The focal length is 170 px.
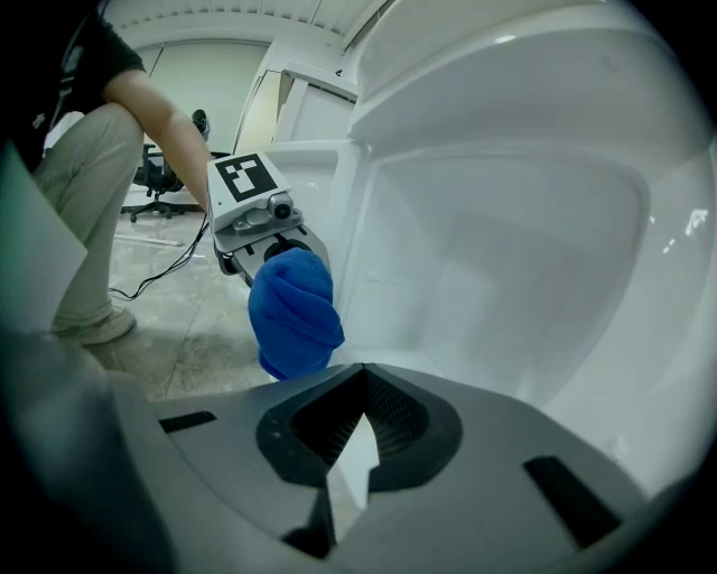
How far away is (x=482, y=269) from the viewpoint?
0.218m

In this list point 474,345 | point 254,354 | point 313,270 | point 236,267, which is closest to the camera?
point 313,270

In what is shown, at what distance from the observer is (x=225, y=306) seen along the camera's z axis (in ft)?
1.312

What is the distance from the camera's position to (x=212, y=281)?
48.0 centimetres

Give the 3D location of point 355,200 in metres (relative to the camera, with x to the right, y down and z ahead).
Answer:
(-0.005, -0.109, 0.206)

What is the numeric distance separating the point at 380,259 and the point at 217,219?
20.1 centimetres

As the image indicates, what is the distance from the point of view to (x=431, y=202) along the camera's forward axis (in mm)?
224

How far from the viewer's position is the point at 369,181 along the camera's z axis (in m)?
0.193

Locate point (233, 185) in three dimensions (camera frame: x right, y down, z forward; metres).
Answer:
(-0.121, -0.094, 0.126)

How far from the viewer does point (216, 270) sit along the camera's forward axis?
55.4cm

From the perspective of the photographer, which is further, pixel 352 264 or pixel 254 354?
pixel 254 354

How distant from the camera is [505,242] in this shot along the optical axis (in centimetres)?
18.5

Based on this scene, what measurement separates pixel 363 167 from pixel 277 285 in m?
0.180

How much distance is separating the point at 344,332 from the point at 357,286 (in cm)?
8.7

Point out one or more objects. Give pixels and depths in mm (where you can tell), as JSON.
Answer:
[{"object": "open white water dispenser cabinet", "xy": [503, 270]}, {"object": "bunched blue cloth", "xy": [294, 313], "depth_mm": 117}]

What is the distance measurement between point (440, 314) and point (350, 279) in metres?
0.176

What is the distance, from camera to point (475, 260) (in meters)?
0.228

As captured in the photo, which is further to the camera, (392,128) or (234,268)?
(234,268)
